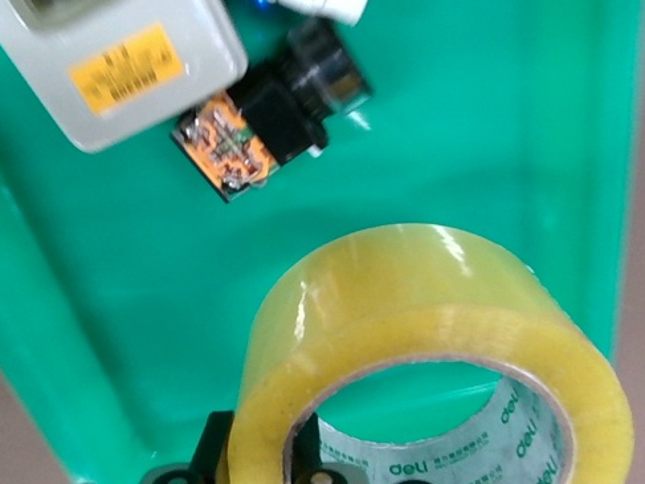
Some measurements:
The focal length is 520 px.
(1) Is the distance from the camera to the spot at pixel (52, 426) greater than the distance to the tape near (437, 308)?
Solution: yes
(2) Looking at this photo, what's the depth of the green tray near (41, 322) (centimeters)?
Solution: Looks like 21.3 centimeters.
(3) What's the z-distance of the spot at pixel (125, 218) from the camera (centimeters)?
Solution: Maybe 21.0 centimeters.
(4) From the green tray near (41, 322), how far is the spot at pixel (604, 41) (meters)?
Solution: That's roughly 0.241 meters.
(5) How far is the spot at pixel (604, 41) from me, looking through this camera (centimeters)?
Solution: Roughly 17.8 centimeters.
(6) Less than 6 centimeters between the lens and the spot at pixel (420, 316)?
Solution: no
